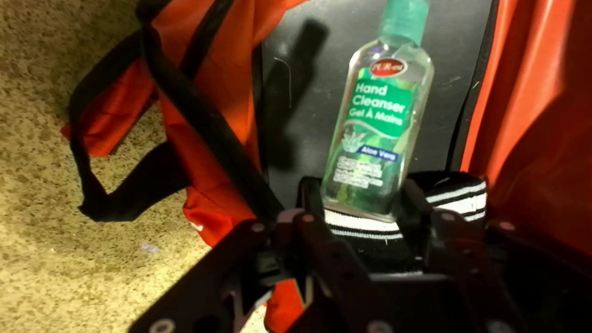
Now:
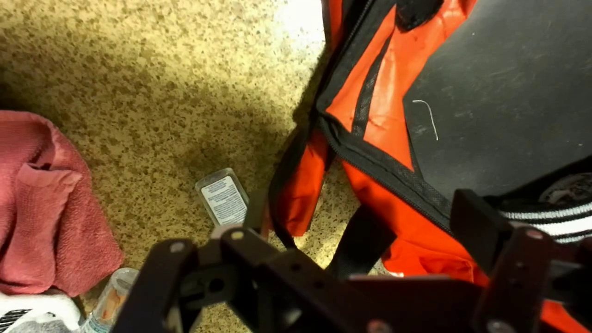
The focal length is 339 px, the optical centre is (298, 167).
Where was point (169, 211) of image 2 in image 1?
out of view
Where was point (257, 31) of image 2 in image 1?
out of view
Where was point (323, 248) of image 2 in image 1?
hidden
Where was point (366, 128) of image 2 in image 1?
[201, 63]
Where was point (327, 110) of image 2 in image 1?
[154, 22]
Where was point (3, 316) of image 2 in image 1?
out of view
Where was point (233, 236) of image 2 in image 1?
on the gripper
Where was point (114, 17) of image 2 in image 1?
out of view
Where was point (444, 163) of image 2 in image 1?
[291, 133]
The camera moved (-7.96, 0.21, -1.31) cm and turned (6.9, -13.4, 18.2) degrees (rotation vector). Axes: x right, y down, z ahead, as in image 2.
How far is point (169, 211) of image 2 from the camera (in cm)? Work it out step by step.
Match in image 1: out of view, so can't triangulate
Depth by eye ≈ 32.4 cm
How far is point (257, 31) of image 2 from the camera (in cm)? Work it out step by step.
Match in image 1: out of view, so can't triangulate
Depth by eye ≈ 28.9 cm
